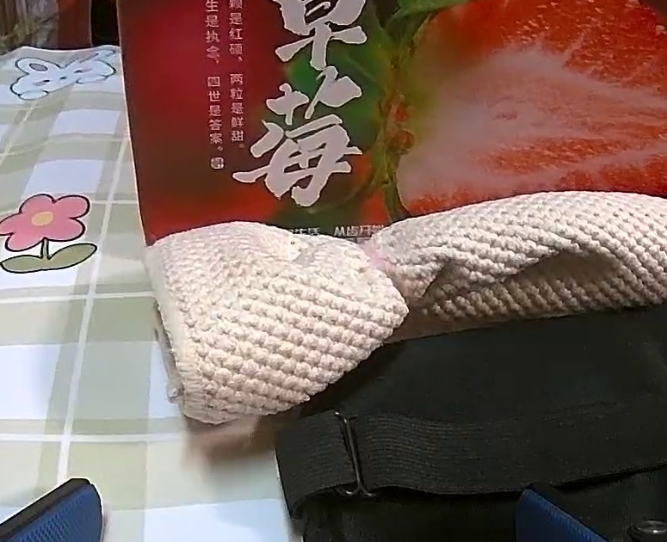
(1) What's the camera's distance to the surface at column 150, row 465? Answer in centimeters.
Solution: 15.9 centimeters
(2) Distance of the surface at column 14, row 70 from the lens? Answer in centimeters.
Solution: 39.6 centimeters
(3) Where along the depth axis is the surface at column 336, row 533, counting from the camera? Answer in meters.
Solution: 0.141 meters
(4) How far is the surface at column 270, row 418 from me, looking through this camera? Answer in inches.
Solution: 6.9 inches
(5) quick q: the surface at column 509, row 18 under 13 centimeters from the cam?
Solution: no
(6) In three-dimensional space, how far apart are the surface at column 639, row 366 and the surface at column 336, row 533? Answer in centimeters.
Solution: 9.9 centimeters
